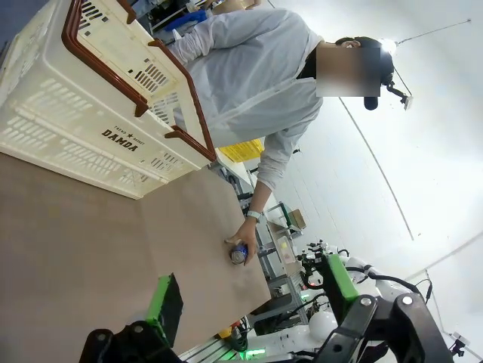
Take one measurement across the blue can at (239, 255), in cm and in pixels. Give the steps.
Real span ≈ 7.1 cm
Endpoints: (239, 244), (239, 263)
Span in the image = 263 − 244 = 19 px
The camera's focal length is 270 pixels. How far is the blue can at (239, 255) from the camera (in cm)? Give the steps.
Depth = focal length × real span ÷ span in the image = 270 × 7.1 ÷ 19 = 100.9 cm
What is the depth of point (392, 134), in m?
4.055
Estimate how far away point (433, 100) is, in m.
3.718
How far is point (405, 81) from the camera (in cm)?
394.4
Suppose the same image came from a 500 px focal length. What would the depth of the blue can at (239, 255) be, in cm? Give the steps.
Depth = focal length × real span ÷ span in the image = 500 × 7.1 ÷ 19 = 186.8 cm
